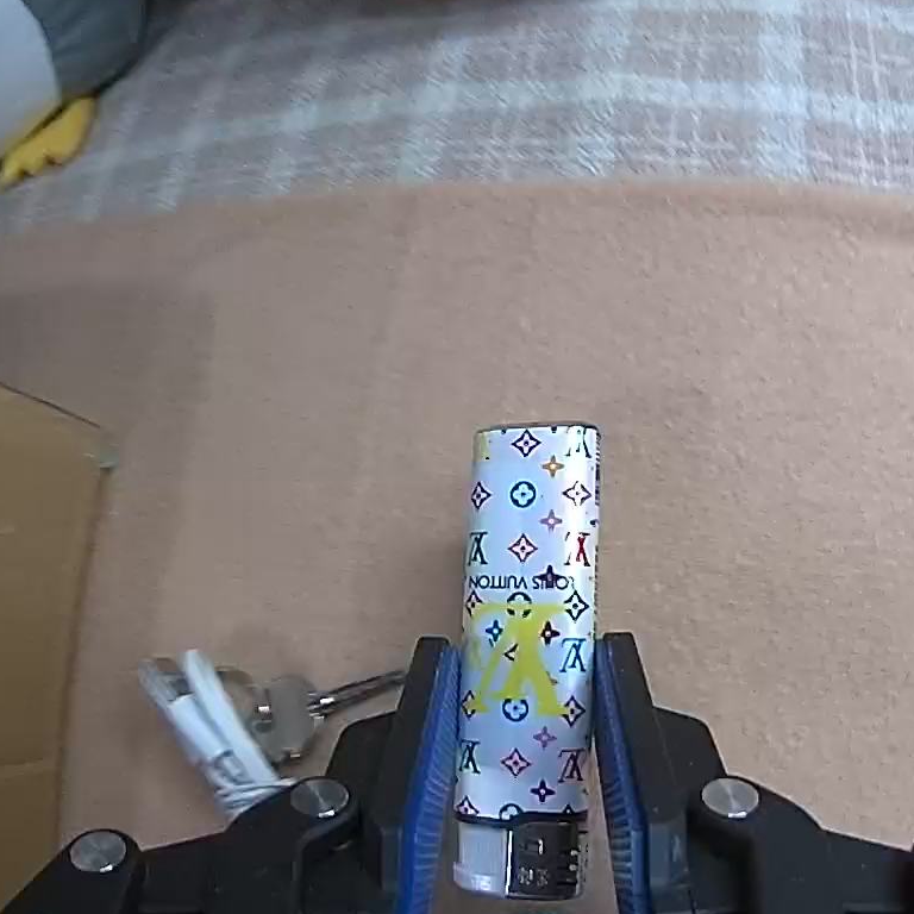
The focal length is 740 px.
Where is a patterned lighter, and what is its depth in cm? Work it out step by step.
Pixel: (529, 612)
Endpoints: (461, 658), (591, 663)
Size in pixels = √((591 − 461)² + (663 − 658)²) = 130 px
Real size ≈ 2.1 cm
Depth = focal length × real size / size in pixels = 740 × 2.1 / 130 = 12.0 cm
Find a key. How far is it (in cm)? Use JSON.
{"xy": [283, 714], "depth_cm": 15.9}
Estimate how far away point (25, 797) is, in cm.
15.8
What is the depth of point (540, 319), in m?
0.166
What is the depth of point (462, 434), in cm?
16.5
